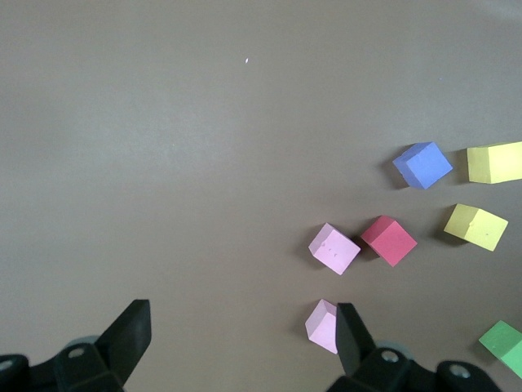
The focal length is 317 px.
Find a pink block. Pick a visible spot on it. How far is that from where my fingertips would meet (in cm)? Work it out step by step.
Where the fingertips would meet: pixel (243, 319), depth: about 16.4 cm
Pink block: pixel (323, 326), depth: about 57.5 cm
Ahead = object depth - fingertip depth = 57.5 - 16.4 = 41.1 cm
Right of the fingertips: about 11.9 cm
Down from the fingertips: about 16.9 cm
Straight-line distance = sqrt(ahead^2 + right^2 + down^2) = sqrt(41.1^2 + 11.9^2 + 16.9^2) = 46.0 cm
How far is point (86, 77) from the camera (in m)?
0.588
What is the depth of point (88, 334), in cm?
64.6
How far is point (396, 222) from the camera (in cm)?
55.4
